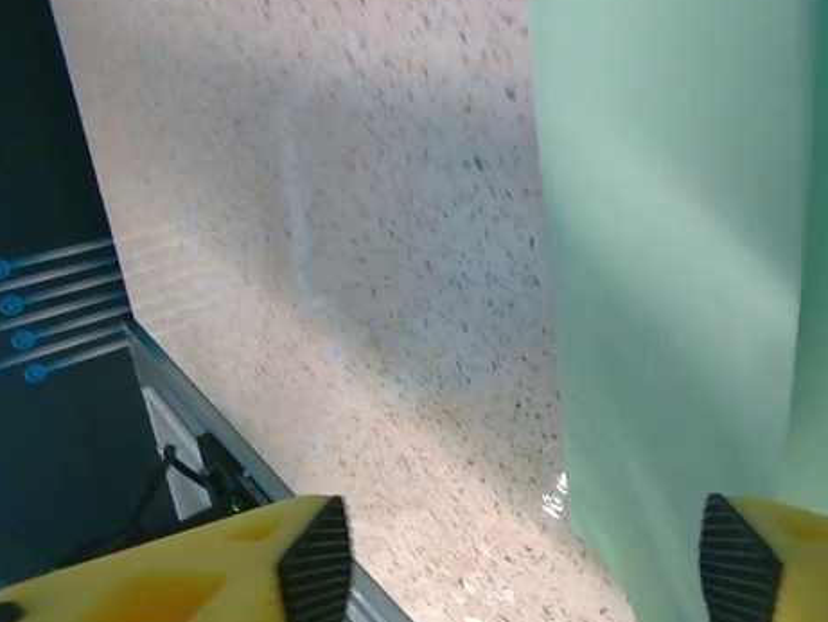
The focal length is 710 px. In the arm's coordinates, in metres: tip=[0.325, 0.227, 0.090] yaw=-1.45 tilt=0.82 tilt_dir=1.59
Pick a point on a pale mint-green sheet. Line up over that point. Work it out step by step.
Pale mint-green sheet: pixel (687, 72)
Spot straight below the gripper: (815, 329)
Error right in the image ≈ -0.034 m
Error up in the image ≈ 0.048 m
Image right, in the arm's axes = (cos(yaw), sin(yaw)) = (cos(-1.45), sin(-1.45)) = (0.121, -0.993)
Image up, in the arm's axes = (-sin(yaw), cos(yaw)) = (0.993, 0.121)
Move = error right × image right + error up × image up = -0.034 × (0.121, -0.993) + 0.048 × (0.993, 0.121) = (0.044, 0.040) m
Goal = tip + move = (0.325, 0.227) + (0.044, 0.040) = (0.369, 0.267) m
Distance to move = √(0.044² + 0.040²) = 0.059 m
Lined up already (within 0.02 m)? 0.059 ≥ 0.02, so no
